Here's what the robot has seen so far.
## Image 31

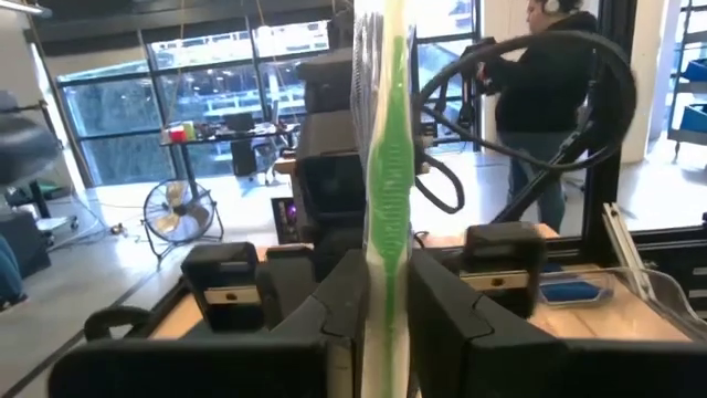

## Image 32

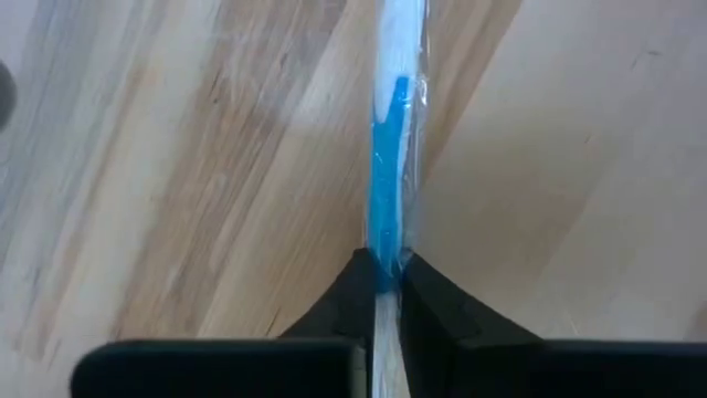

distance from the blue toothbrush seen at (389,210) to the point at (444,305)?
0.03 m

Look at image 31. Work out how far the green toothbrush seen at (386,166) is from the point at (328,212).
0.12 m

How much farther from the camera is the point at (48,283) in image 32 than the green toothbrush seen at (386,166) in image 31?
0.03 m

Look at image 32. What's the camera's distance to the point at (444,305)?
0.07 m

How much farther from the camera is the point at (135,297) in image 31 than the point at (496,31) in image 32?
2.31 m

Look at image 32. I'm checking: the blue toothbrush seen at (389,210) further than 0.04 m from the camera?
yes

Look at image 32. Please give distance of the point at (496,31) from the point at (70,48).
0.12 m

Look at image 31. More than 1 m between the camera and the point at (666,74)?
yes

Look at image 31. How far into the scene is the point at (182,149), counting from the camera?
4.00 m

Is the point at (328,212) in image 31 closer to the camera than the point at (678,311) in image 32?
no

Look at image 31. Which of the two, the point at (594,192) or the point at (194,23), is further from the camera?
the point at (194,23)

